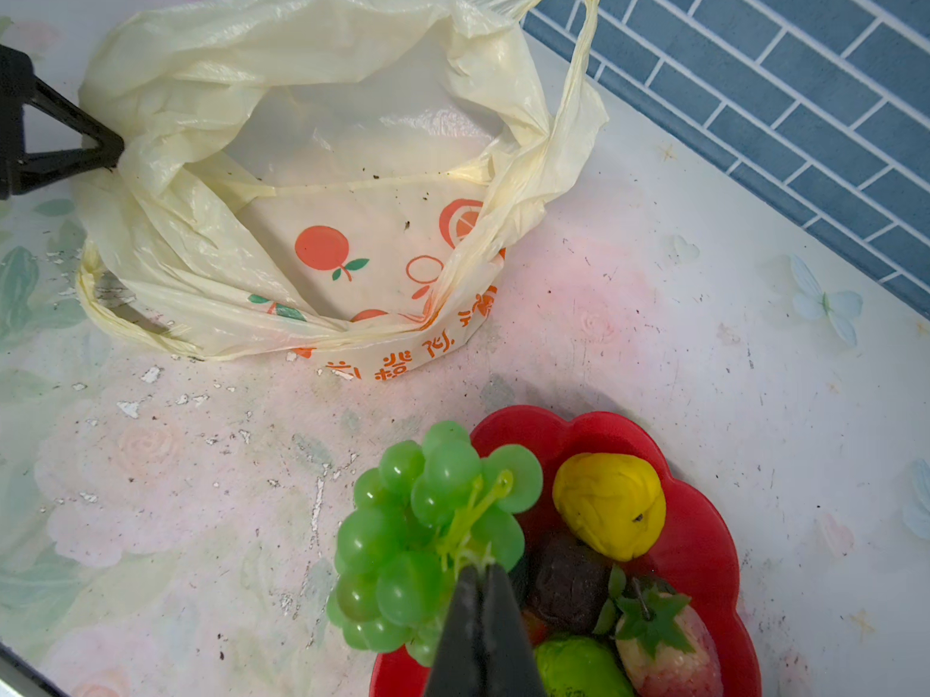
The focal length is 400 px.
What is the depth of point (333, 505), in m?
0.285
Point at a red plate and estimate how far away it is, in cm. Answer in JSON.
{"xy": [692, 556], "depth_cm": 30.1}
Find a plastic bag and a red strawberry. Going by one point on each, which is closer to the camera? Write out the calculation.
Plastic bag: pixel (350, 150), depth ≈ 39.3 cm
Red strawberry: pixel (664, 643), depth ≈ 21.0 cm
Depths: 21.0 < 39.3
Closer to the camera: red strawberry
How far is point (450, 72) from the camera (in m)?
0.312
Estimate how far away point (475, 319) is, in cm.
34.1
